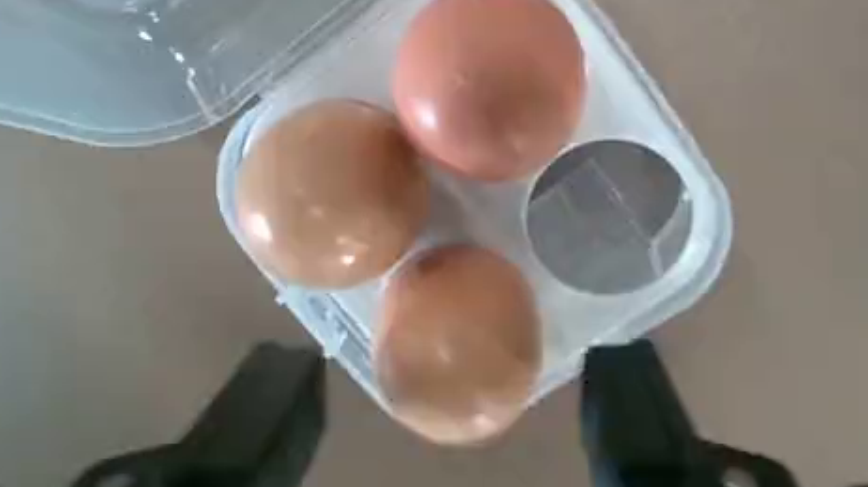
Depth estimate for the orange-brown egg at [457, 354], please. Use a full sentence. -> The orange-brown egg at [457, 354] appears at a camera distance of 15.5 cm.
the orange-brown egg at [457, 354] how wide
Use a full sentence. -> The estimated width of the orange-brown egg at [457, 354] is 3.7 cm.
